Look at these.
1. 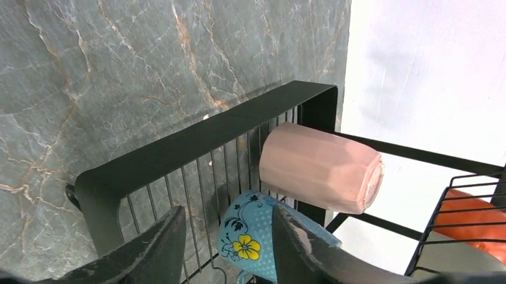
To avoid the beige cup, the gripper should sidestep left.
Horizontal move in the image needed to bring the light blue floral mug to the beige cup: right.
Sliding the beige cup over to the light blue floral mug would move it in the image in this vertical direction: down.
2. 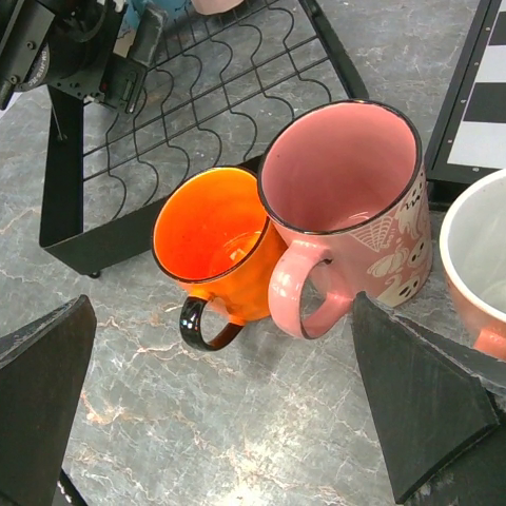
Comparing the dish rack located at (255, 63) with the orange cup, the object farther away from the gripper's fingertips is the dish rack.
